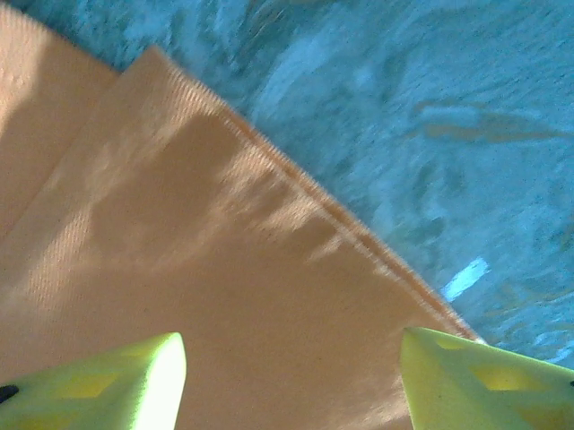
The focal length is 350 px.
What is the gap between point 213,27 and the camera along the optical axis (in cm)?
12.5

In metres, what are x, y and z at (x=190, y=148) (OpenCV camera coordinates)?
(-0.038, -0.026, 0.135)

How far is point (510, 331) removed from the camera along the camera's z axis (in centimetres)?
13.9

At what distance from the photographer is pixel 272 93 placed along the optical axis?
0.420ft

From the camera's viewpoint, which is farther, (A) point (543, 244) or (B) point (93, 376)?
(A) point (543, 244)

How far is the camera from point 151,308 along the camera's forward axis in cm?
15.1

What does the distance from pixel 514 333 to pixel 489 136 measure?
0.260 ft

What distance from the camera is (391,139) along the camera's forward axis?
12.8 cm

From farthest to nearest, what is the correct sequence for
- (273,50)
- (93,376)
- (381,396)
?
(381,396), (273,50), (93,376)

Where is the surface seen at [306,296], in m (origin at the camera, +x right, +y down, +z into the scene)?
(0.007, 0.033, 0.143)

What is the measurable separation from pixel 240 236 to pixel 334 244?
0.037 m

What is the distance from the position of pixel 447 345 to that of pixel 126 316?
13.1cm

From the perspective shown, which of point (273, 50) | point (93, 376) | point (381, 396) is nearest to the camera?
point (93, 376)

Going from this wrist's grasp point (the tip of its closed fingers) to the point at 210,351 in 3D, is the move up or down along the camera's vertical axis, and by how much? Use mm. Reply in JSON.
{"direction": "down", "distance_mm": 24}

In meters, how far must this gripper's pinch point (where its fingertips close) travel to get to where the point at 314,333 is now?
0.056

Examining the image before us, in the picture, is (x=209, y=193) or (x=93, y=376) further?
(x=209, y=193)

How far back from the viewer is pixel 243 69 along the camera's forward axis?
5.00 inches

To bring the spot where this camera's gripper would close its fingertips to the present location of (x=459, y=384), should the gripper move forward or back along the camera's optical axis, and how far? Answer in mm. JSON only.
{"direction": "back", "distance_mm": 30}

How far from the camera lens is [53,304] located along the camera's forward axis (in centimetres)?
15.5

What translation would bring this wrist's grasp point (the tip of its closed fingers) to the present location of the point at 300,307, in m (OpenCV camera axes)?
(0.004, 0.003, 0.051)

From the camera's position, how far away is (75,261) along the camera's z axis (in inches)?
5.88

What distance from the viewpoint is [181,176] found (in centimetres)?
13.7

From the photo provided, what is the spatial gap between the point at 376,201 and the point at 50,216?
134 mm

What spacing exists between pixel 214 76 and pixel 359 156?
0.200 ft

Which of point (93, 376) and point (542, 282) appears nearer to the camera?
point (93, 376)

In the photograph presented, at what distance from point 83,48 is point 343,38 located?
9.7 centimetres

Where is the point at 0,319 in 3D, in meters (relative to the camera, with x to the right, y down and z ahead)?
(-0.132, 0.048, 0.159)
